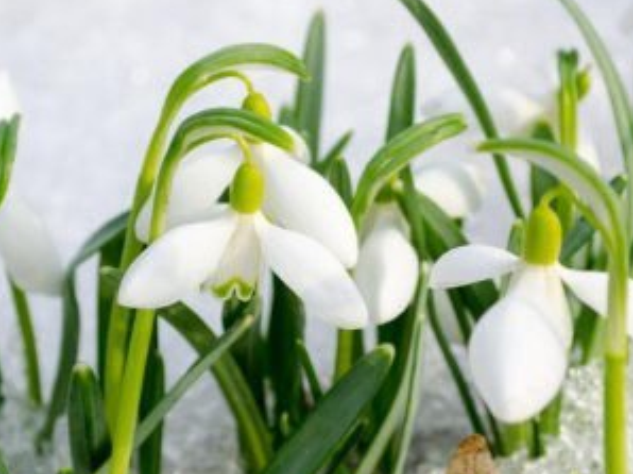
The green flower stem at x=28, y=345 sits 46.9 centimetres from the camera.
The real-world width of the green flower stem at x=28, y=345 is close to 0.3 centimetres.
